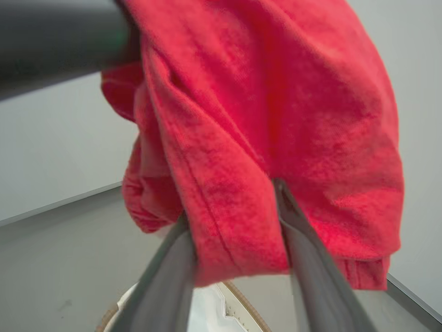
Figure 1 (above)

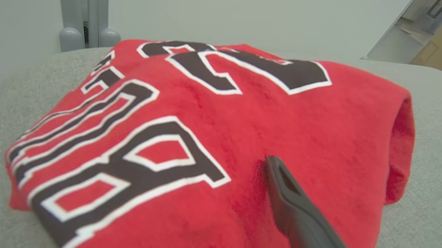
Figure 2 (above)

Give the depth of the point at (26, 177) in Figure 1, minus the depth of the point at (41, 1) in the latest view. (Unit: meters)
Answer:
0.097 m.
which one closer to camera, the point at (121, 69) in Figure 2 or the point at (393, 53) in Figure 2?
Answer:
The point at (121, 69) in Figure 2.
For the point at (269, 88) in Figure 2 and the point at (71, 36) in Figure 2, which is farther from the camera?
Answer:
The point at (71, 36) in Figure 2.
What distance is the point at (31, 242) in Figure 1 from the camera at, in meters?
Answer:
Approximately 0.557 m.
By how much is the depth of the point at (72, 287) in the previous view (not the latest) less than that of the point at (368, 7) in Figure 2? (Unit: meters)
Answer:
0.293 m.
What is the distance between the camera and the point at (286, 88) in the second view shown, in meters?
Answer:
Approximately 0.126 m.
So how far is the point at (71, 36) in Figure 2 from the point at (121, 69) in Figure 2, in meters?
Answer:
Approximately 0.417 m.
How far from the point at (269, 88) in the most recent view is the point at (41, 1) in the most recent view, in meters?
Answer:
Approximately 0.470 m.
